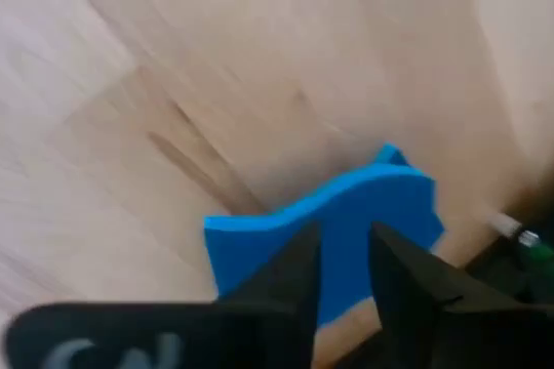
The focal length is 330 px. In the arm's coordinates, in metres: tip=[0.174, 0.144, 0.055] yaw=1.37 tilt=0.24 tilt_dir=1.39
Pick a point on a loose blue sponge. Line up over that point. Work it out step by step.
Loose blue sponge: at (256, 251)
Going straight down, the gripper lands at: (316, 190)
Error right in the picture: about -0.029 m
Error up in the picture: about -0.024 m
Picture right, in the arm's axes = (cos(yaw), sin(yaw)) = (cos(1.37), sin(1.37)) = (0.199, 0.980)
Picture up, in the arm's axes = (-sin(yaw), cos(yaw)) = (-0.980, 0.199)
Move = error right * picture right + error up * picture up = -0.029 * (0.199, 0.980) + (-0.024) * (-0.980, 0.199) = (0.018, -0.033) m
Target = tip + move = (0.174, 0.144) + (0.018, -0.033) = (0.192, 0.111) m
Distance to move = sqrt(0.018^2 + (-0.033)^2) = 0.038 m
Lined up to begin with (within 0.02 m)? 0.038 >= 0.02, so no
